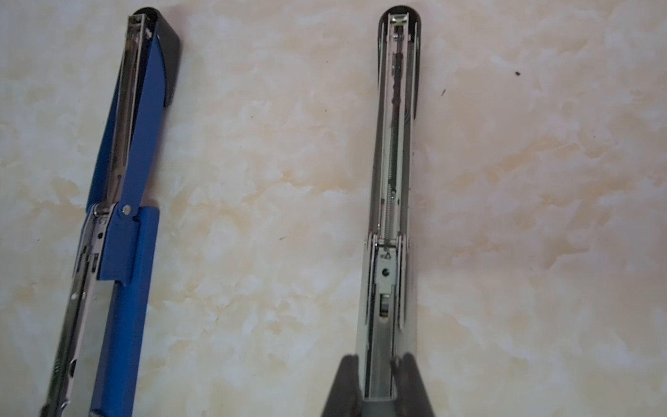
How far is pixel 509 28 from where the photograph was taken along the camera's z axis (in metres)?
0.20

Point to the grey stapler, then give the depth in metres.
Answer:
(390,183), 0.181 metres

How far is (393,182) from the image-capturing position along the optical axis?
181 millimetres

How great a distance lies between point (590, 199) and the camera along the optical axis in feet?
0.56

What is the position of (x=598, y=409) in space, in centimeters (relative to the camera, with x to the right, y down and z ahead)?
(13.9, 9.9, 15.2)

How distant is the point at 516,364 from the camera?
166mm

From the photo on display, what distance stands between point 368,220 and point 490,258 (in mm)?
77

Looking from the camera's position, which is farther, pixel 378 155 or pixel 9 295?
pixel 9 295

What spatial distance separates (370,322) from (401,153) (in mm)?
93

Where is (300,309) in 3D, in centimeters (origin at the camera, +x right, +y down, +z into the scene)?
(-1.9, 5.9, 20.4)

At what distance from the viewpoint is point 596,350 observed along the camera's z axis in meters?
0.16

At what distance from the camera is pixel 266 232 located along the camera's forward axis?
220 mm

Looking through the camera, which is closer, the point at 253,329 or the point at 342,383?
the point at 342,383

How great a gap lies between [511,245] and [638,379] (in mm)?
88

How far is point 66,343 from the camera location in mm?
207

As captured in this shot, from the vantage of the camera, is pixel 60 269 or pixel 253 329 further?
pixel 60 269

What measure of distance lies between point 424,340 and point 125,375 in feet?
0.61

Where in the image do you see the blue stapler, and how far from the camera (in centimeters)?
[121,252], 22.4 centimeters

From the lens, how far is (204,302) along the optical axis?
223 millimetres
